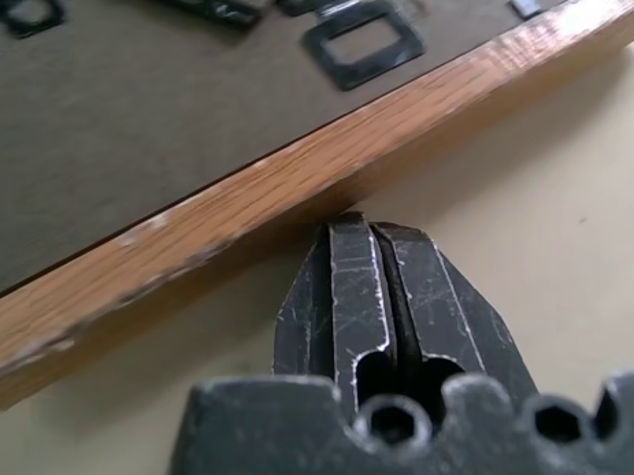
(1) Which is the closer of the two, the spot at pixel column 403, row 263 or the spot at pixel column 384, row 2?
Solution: spot at pixel column 403, row 263
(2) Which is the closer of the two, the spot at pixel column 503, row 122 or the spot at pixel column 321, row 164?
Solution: spot at pixel column 321, row 164
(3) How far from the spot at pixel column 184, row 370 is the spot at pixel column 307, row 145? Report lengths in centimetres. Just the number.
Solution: 5
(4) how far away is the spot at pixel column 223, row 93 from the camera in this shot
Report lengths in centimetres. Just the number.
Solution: 9
